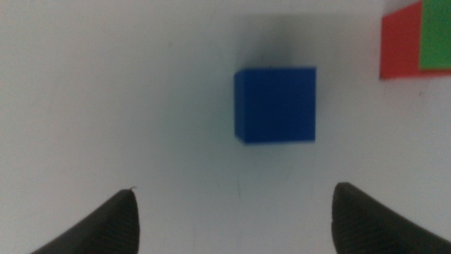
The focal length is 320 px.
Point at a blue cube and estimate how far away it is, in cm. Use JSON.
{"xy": [275, 91], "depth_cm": 21.4}
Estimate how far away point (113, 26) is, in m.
0.24
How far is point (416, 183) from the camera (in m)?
0.28
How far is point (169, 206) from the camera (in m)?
0.26
